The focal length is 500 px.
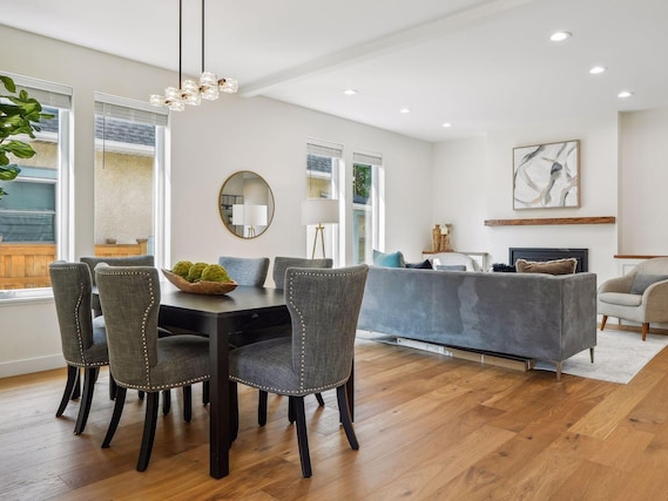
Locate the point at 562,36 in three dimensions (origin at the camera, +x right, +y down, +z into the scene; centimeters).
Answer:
(177, -165, 381)

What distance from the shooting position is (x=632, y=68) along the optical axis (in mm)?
4544

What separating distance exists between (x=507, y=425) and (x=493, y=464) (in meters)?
0.53

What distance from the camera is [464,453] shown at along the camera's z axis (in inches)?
94.0

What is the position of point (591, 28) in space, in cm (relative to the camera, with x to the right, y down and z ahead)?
(192, -165, 367)

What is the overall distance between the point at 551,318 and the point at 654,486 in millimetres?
1597

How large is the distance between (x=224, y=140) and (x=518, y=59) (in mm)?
2899

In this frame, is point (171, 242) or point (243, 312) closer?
point (243, 312)

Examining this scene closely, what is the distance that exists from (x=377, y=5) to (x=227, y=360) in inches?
101

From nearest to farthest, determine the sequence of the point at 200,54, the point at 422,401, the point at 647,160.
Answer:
the point at 422,401
the point at 200,54
the point at 647,160

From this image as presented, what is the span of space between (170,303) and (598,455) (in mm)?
2183

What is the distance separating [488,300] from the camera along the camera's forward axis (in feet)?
12.7

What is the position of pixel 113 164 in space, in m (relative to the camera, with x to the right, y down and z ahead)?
(-1.95, -0.76, 4.45)

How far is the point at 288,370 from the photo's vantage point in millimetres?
2191

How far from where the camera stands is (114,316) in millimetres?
2224

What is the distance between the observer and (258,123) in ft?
18.0

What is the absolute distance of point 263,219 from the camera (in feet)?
18.0

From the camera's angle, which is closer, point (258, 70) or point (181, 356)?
point (181, 356)

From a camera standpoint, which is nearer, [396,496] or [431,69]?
[396,496]

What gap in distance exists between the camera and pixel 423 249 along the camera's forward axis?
788cm

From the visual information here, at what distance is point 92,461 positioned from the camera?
90.9 inches

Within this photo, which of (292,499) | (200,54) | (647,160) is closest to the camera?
(292,499)

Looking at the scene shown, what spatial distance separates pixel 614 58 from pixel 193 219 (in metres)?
4.10
